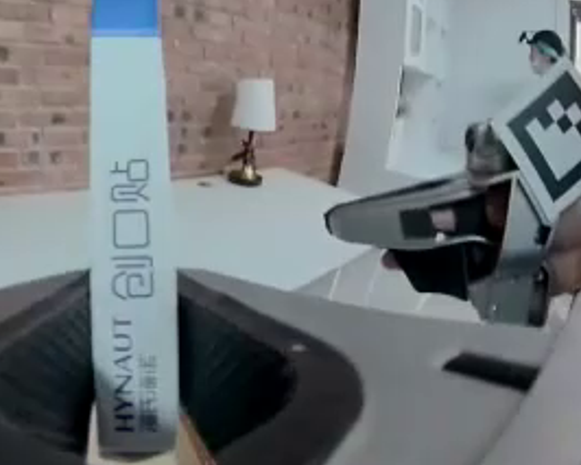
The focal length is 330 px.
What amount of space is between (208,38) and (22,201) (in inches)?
32.57

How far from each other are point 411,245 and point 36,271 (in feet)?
1.991

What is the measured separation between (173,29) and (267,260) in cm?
75.7

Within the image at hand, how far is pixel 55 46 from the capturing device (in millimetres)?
607

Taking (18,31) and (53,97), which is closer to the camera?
(18,31)

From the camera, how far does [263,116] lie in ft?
3.700

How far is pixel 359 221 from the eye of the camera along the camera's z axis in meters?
0.255

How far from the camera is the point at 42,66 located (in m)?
0.603

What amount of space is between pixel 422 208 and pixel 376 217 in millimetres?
31

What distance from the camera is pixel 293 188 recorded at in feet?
4.434

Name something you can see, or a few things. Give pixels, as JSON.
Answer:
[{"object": "box", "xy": [127, 195]}]

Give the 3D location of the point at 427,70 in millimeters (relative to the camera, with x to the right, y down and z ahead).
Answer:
(861, -861, 1910)

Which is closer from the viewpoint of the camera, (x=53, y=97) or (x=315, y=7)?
(x=53, y=97)

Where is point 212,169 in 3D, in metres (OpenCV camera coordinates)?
(-0.288, -0.237, 1.263)

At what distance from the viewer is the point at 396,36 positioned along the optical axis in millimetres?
1527

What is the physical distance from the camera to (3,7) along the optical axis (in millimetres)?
448

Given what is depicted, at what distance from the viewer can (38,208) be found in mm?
694
